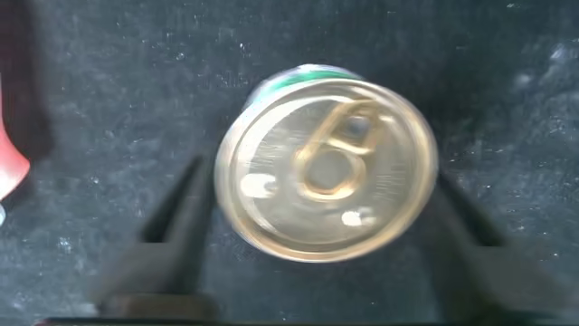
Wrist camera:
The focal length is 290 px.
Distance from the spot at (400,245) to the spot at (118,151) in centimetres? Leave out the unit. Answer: 13.9
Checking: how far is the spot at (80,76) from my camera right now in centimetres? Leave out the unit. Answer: 10.7
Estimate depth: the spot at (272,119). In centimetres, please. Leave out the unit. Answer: 8.4
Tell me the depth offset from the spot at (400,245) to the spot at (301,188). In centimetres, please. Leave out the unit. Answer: -5.8
